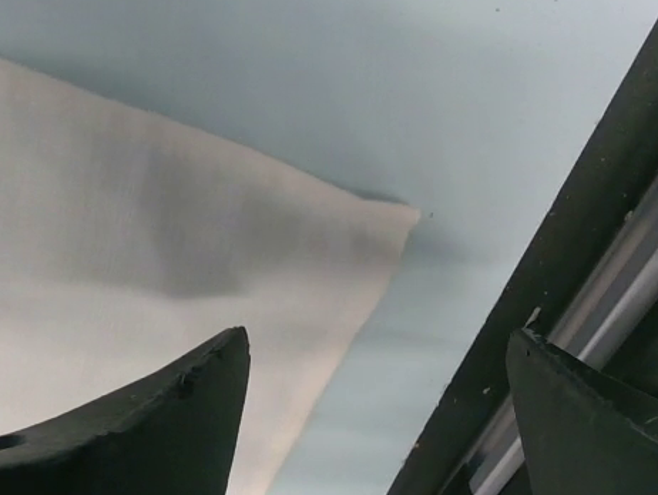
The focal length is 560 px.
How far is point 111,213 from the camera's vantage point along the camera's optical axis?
15.5 cm

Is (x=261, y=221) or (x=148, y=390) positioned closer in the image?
(x=148, y=390)

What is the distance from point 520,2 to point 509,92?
0.83 inches

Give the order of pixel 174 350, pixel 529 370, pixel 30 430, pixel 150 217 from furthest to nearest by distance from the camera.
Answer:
pixel 174 350 → pixel 150 217 → pixel 529 370 → pixel 30 430

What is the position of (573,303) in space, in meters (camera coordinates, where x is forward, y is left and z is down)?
(0.204, -0.093, 0.021)

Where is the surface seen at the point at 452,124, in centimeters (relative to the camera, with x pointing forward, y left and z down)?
(14.3, -3.2, -3.1)

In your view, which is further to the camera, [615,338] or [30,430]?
[615,338]

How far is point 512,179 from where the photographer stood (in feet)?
0.50

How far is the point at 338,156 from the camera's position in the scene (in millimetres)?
147

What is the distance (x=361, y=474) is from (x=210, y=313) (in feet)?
0.35

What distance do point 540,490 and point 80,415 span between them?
93mm

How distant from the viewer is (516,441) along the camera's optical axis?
22.6 centimetres

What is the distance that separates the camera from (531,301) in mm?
203

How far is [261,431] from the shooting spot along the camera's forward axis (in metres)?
0.21

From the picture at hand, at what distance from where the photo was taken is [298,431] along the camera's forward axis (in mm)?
214

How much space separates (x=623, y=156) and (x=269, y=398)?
145 millimetres

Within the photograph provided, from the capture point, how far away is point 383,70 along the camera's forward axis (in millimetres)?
135

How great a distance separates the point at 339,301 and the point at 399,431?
0.242 ft

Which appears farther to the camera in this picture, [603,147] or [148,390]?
[603,147]

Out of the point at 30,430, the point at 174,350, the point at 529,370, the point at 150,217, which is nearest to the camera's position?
the point at 30,430

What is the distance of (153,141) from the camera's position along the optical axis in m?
0.14

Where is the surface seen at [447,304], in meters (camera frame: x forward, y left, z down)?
(0.179, -0.039, 0.019)
